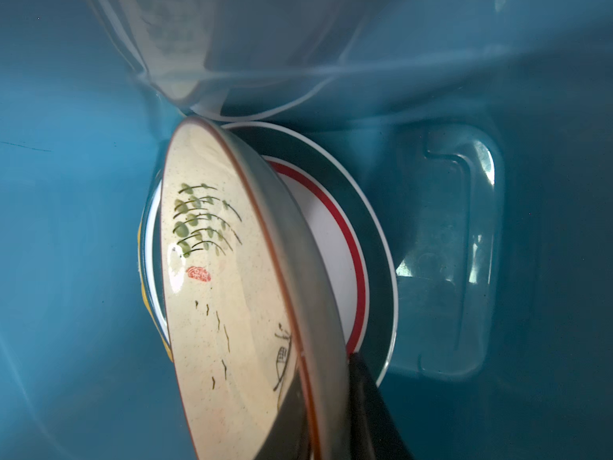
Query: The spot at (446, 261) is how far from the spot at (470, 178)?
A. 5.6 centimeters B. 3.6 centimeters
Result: A. 5.6 centimeters
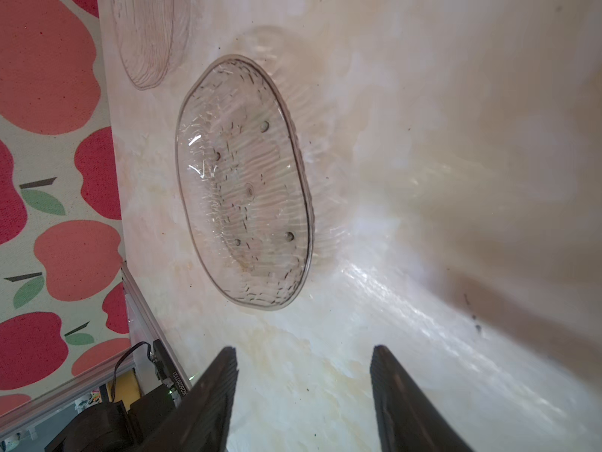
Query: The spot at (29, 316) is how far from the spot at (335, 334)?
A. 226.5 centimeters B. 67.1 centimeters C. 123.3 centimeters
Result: B. 67.1 centimeters
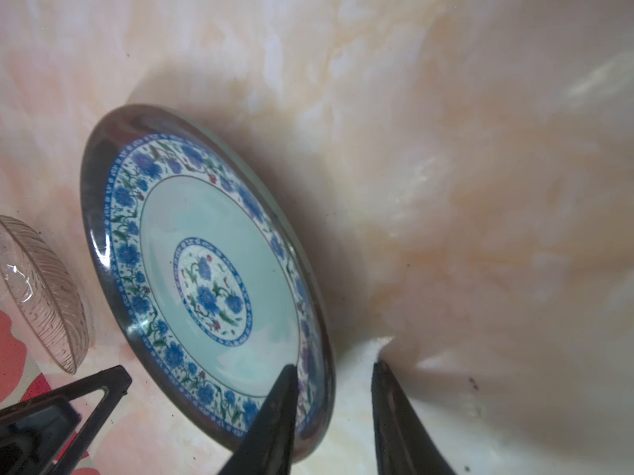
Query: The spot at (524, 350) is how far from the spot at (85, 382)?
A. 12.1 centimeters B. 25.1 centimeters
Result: B. 25.1 centimeters
